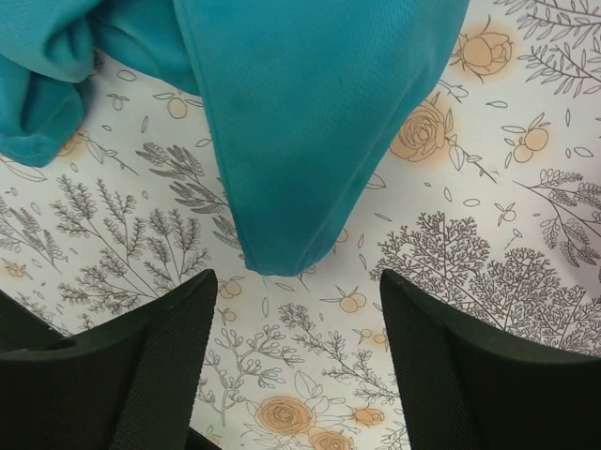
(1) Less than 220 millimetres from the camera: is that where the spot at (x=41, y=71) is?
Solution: yes
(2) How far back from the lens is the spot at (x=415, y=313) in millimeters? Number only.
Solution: 101
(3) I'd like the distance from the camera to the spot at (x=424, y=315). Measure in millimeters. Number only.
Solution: 95
